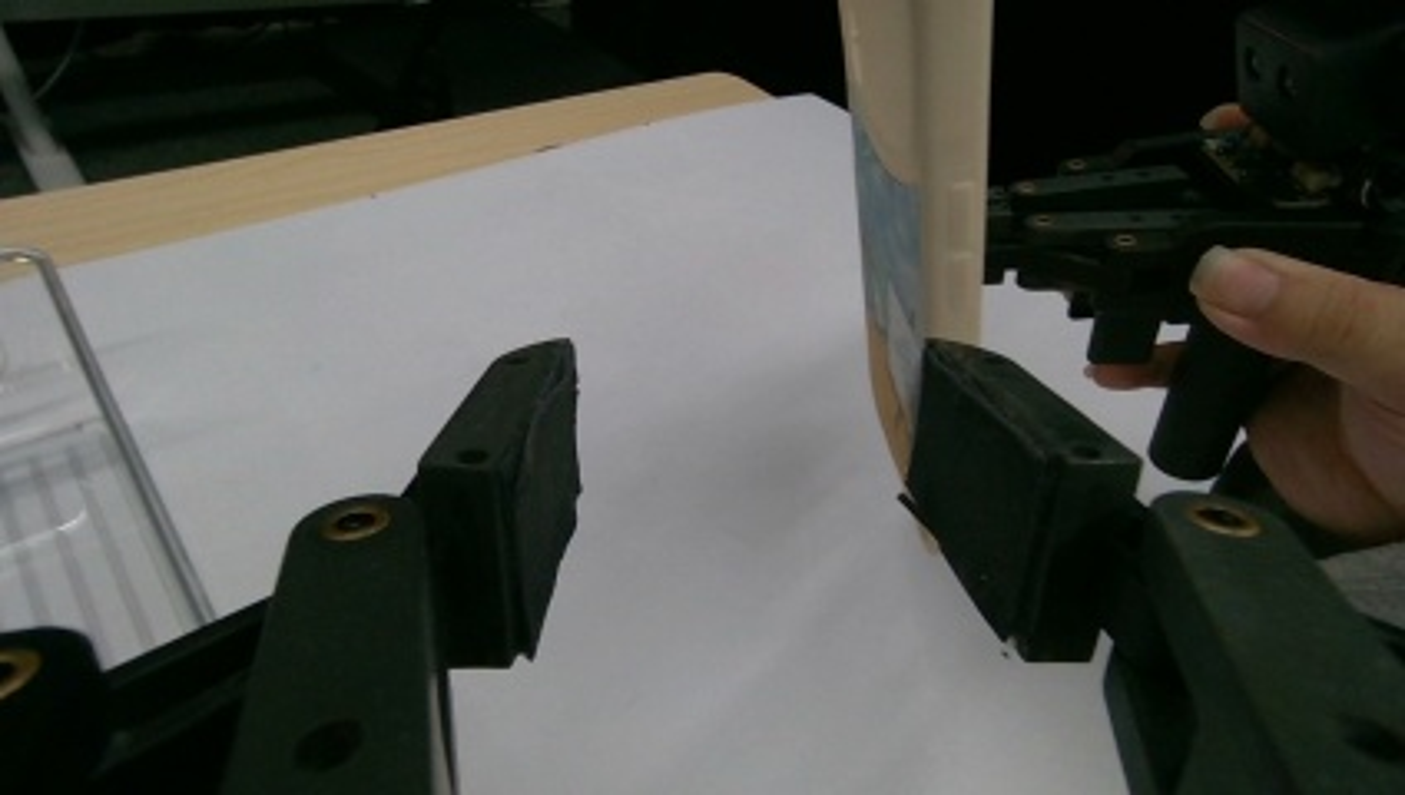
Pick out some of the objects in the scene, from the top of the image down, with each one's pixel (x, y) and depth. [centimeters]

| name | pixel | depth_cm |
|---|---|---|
| clear plastic tray | [87, 544] | 23.0 |
| white paper sheet | [747, 597] | 26.5 |

